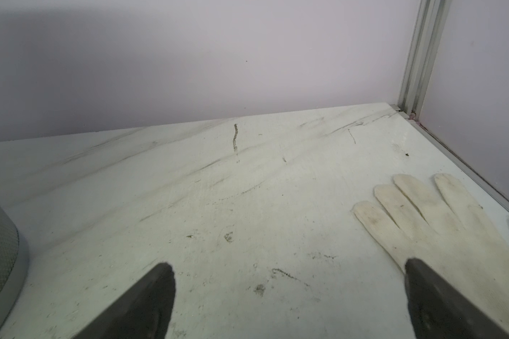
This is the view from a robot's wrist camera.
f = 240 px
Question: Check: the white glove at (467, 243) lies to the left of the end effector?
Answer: No.

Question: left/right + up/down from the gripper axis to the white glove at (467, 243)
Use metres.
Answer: Right 0.163 m; down 0.090 m.

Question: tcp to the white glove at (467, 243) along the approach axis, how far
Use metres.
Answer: 0.088 m.

